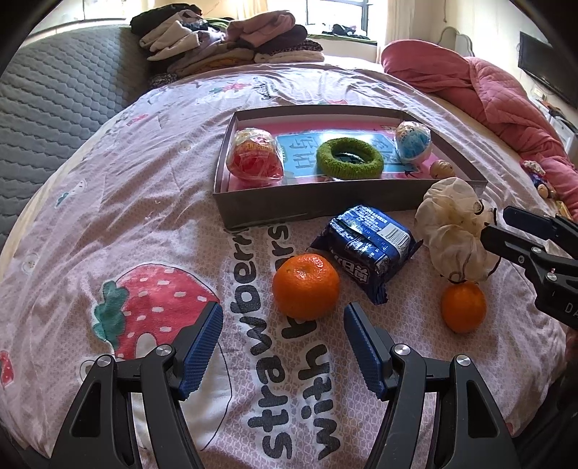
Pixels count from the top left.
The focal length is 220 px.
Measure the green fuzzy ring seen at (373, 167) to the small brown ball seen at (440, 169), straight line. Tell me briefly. Roughly 8.5 centimetres.
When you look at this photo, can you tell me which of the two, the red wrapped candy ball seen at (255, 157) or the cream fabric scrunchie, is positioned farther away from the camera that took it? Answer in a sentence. It would be the red wrapped candy ball.
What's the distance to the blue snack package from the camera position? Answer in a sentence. That's 13.0 centimetres.
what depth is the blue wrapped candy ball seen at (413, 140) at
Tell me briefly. About 20.3 centimetres from the camera.
